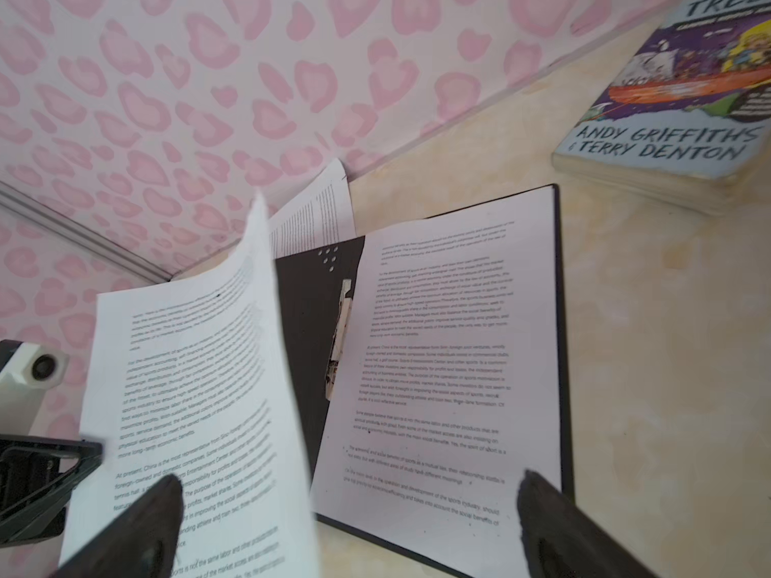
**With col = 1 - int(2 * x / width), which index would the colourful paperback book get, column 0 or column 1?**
column 0

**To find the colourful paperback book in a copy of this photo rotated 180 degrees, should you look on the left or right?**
left

